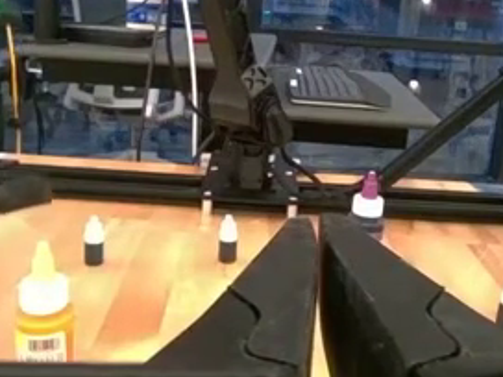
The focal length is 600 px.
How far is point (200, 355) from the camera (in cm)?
5.9
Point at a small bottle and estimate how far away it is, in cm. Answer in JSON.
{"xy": [43, 291], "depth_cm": 35.4}
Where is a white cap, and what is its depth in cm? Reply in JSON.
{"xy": [228, 233], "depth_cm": 63.3}
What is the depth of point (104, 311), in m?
0.512
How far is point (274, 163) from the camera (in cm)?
78.6
